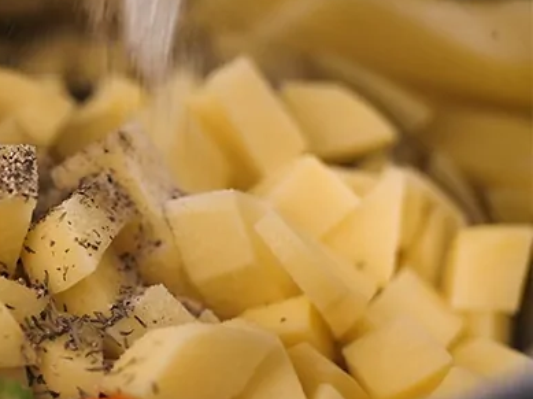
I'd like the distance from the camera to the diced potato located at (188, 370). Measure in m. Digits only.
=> 0.298
